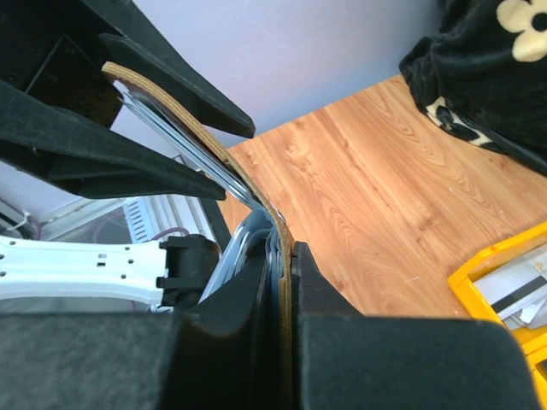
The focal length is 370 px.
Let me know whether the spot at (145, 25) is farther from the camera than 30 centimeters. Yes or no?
No
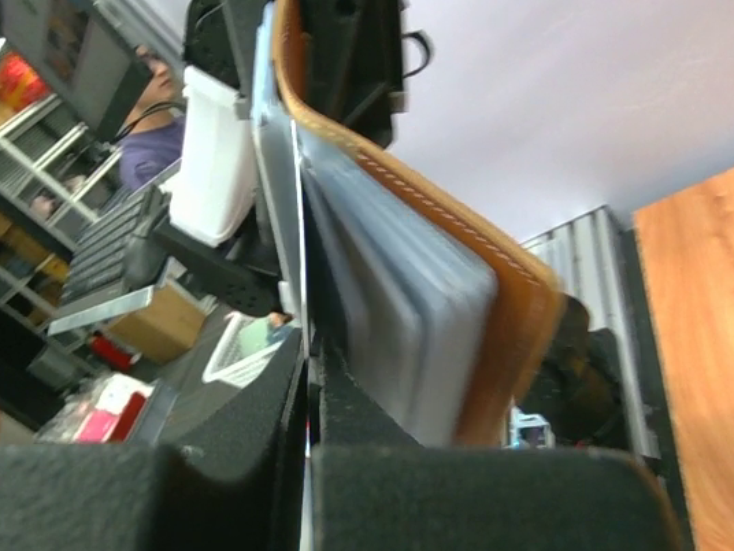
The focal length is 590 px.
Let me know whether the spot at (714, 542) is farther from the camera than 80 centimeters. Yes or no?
No
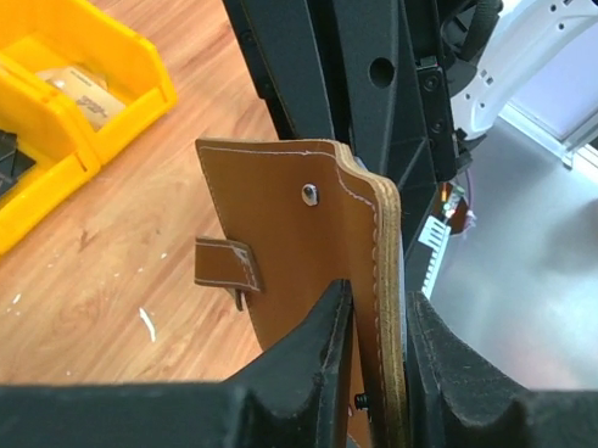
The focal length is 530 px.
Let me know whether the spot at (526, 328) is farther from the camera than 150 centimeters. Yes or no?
No
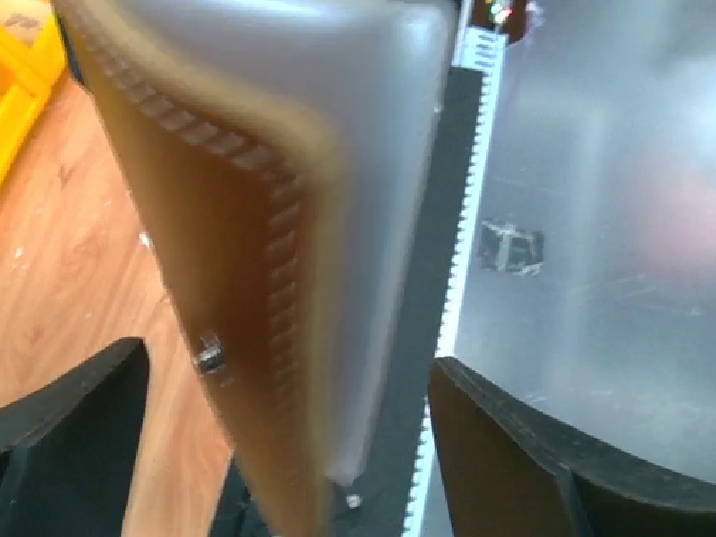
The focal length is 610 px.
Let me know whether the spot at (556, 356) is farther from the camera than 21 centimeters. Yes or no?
Yes
